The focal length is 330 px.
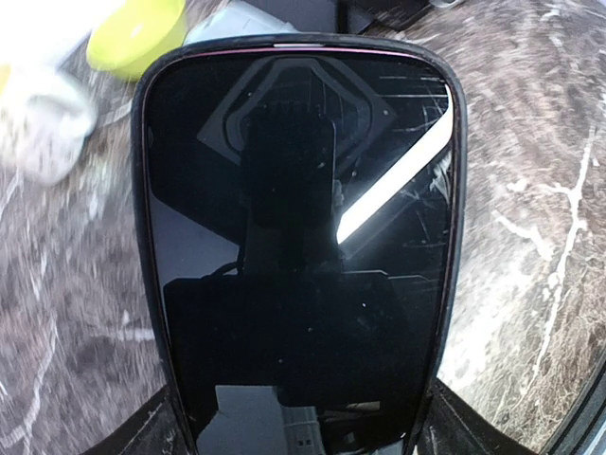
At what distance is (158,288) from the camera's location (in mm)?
72

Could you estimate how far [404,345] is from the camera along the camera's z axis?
0.08m

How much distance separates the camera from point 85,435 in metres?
0.22

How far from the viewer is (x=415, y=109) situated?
63 mm

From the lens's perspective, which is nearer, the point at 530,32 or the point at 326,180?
the point at 326,180

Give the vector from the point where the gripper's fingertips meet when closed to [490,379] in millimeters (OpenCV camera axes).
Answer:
(149, 62, 109)

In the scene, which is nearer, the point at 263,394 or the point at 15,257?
the point at 263,394

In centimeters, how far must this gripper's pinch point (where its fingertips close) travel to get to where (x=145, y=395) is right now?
20.5

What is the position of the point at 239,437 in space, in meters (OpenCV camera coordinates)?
(-0.017, 0.062, 0.082)

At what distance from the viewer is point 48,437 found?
22.5 centimetres

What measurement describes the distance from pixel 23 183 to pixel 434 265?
425mm

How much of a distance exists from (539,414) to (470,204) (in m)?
0.19

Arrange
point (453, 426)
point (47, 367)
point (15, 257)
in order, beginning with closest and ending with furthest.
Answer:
1. point (453, 426)
2. point (47, 367)
3. point (15, 257)

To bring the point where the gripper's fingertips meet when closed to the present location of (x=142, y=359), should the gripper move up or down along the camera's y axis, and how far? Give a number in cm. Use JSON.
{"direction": "down", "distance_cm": 5.5}

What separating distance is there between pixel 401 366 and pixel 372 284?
0.085ft

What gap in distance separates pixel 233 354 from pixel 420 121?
7.0 cm

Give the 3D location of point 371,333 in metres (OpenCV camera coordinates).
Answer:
(0.019, 0.025, 0.075)

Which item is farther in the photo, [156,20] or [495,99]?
[156,20]

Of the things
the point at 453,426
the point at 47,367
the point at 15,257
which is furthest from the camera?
the point at 15,257

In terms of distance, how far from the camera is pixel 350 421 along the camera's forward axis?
8.1 cm

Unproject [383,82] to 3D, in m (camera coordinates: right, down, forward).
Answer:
(0.018, -0.030, 0.061)

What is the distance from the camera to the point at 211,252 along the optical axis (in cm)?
7.0

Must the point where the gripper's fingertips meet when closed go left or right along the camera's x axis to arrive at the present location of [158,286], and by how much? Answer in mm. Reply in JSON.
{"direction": "left", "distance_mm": 35}

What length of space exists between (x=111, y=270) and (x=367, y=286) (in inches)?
10.06

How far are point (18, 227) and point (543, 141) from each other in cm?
55.7

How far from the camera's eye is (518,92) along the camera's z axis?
0.810 ft

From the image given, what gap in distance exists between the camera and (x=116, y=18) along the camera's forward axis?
0.890ft
